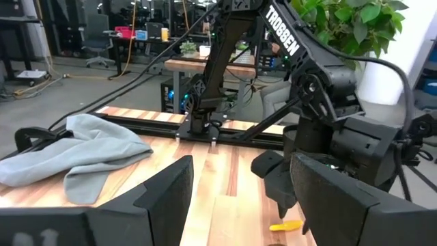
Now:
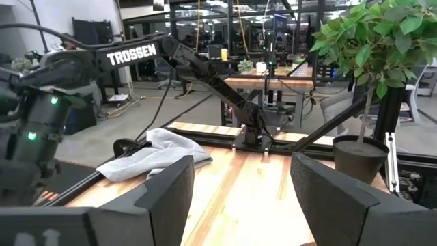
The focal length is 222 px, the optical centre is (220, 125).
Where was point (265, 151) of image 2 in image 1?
[213, 141]
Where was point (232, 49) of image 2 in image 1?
[173, 30]
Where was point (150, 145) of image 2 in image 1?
[71, 135]
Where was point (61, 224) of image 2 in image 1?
on the gripper
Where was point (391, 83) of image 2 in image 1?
hidden
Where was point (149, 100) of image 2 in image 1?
[75, 79]
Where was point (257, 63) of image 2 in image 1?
[201, 47]
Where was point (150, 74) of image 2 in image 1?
[76, 49]
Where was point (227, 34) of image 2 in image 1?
[168, 13]
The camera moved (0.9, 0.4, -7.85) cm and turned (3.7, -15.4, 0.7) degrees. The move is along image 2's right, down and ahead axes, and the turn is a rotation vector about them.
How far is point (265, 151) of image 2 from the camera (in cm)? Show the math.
In image 1: (213, 141)
Lens distortion: small
Without the rotation = (213, 141) rotated by (-3.7, 15.4, -0.7) degrees = (274, 156)
Shift in x = 274 - 265 = 9 px, too small to triangulate
Depth by eye: about 71.2 cm
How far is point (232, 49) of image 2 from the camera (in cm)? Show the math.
In image 1: (173, 30)
Lens distortion: small
Without the rotation = (173, 30) rotated by (-3.7, 15.4, -0.7) degrees = (233, 48)
Shift in x = 233 - 232 = 1 px, too small to triangulate
Depth by eye: about 466.7 cm
